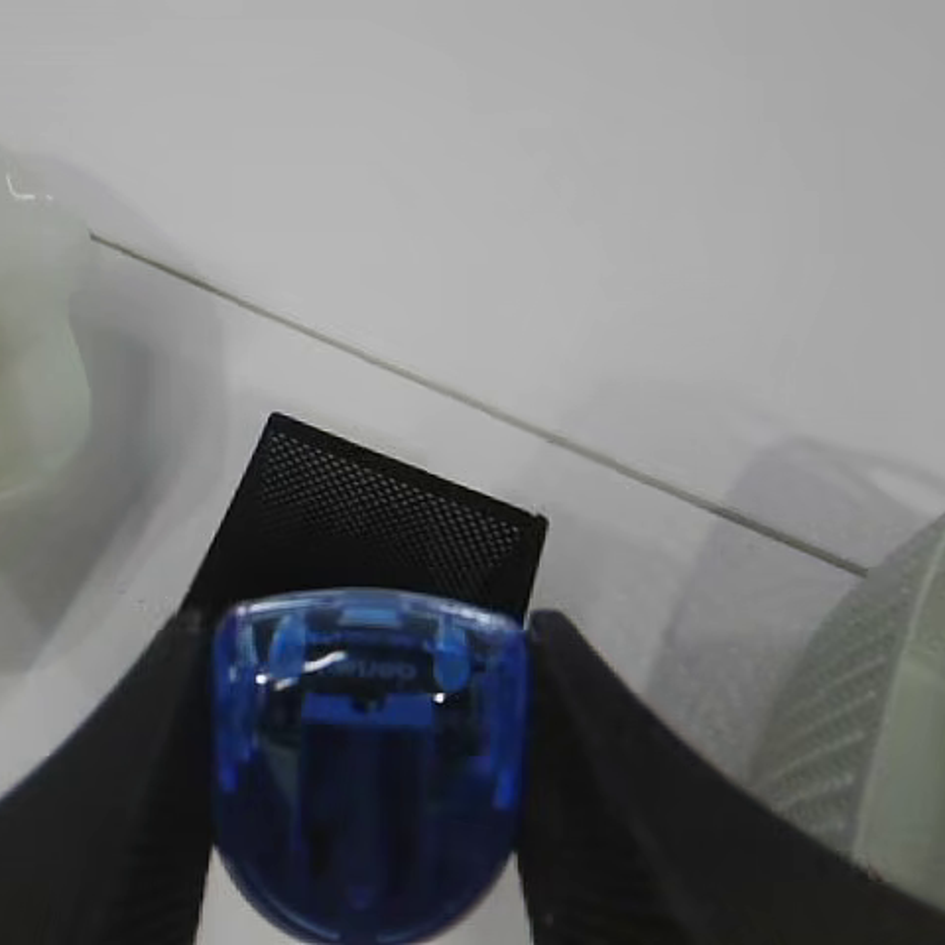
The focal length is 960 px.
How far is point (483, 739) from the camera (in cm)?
10.2
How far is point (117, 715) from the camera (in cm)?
9.1
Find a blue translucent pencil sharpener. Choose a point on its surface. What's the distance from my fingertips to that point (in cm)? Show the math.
Where the fingertips would meet: at (358, 637), depth ≈ 12.1 cm
Blue translucent pencil sharpener: at (371, 707), depth ≈ 10.0 cm
Forward = object depth − fingertip depth = 10.0 − 12.1 = -2.1 cm
Right of the fingertips ≈ 0.2 cm
Down from the fingertips ≈ 0.3 cm
Distance = √(forward² + right² + down²) = √((-2.1)² + 0.2² + 0.3²) = 2.1 cm
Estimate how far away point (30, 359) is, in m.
0.31
